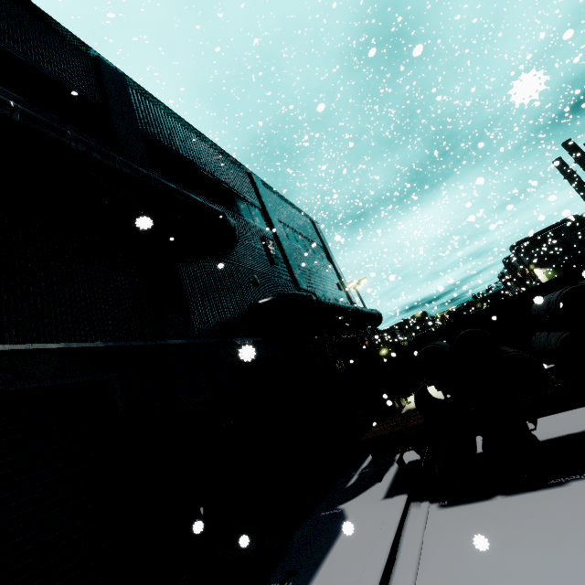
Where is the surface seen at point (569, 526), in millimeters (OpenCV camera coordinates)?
(4116, 3479, 4340)

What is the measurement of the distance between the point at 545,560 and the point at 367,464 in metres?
6.69

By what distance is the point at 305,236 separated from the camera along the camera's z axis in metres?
20.0

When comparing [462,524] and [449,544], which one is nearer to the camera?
[449,544]

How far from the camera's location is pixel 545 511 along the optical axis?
4.87m

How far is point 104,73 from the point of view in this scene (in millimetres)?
9250

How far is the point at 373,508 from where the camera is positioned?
6.81 meters

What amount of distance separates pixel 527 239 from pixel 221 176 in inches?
2982

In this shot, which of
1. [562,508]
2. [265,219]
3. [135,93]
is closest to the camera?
[562,508]

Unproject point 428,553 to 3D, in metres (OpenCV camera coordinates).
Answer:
(2.32, 4.46, 5.00)

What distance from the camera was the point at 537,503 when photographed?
514cm

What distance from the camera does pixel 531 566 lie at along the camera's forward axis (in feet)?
13.0

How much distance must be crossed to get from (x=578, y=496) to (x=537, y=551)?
60.0 inches

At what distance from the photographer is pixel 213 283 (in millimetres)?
8906

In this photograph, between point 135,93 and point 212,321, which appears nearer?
point 212,321

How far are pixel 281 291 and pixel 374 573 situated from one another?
930 cm

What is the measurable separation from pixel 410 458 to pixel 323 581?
5057 millimetres

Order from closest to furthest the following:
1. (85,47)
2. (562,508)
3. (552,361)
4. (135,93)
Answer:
(562,508) < (552,361) < (85,47) < (135,93)

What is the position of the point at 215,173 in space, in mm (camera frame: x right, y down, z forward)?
(-3410, -5267, 12914)

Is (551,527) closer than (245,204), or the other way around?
(551,527)

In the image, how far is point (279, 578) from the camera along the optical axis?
18.3 feet

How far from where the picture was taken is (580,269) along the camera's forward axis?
9.98 m

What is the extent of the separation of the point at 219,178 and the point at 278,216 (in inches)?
190
